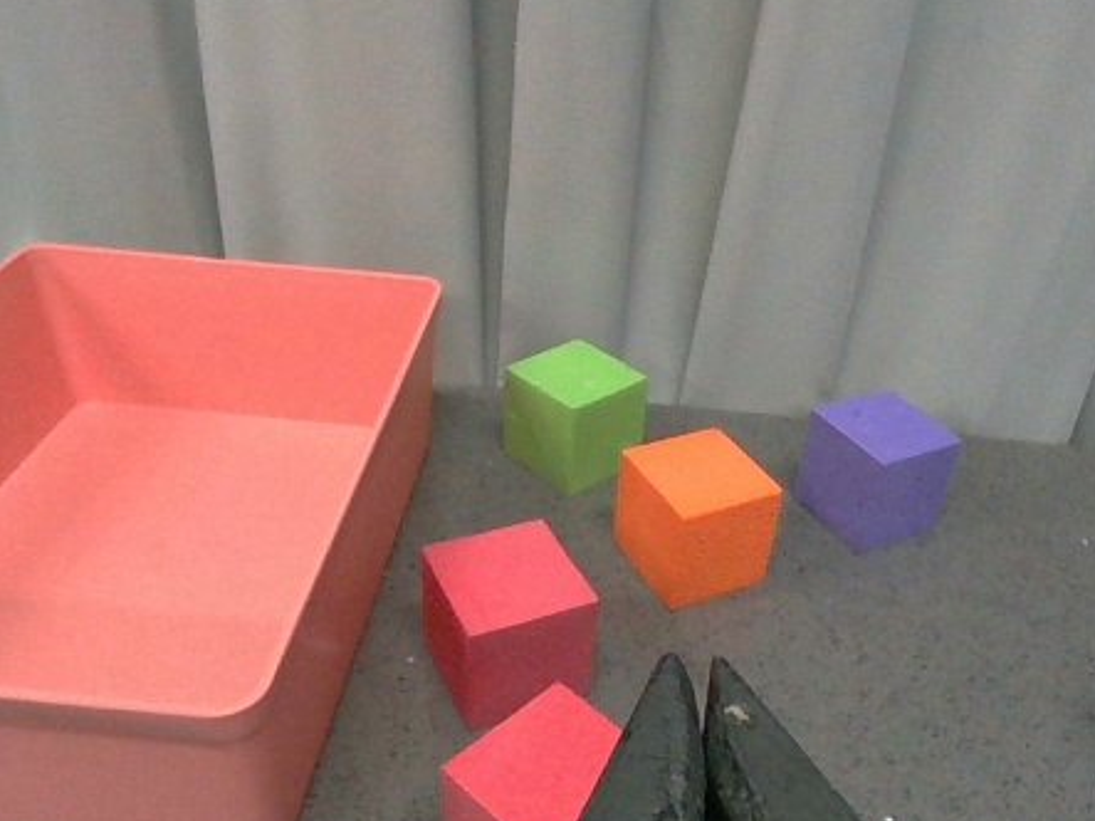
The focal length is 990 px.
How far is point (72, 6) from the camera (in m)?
0.55
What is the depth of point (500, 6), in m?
0.56
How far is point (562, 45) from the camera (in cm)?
53.1
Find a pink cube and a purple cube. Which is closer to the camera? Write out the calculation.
Pink cube: pixel (517, 792), depth: about 33.4 cm
Purple cube: pixel (878, 461), depth: about 52.0 cm
Compare the depths: 33.4 < 52.0
Closer to the camera: pink cube
